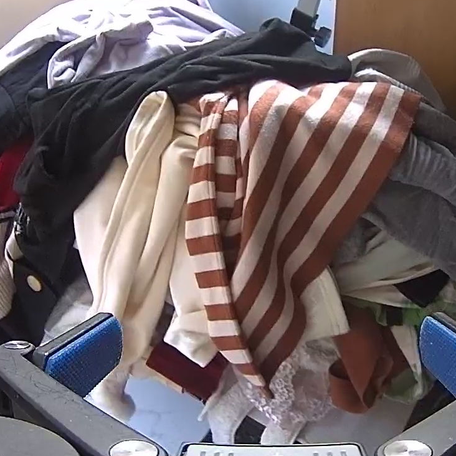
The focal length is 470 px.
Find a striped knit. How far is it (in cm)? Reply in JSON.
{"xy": [288, 166], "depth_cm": 44.1}
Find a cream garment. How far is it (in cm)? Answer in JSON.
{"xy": [129, 219], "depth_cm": 48.5}
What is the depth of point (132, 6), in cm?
69.0
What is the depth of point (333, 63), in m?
0.515
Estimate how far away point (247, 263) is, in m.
0.418
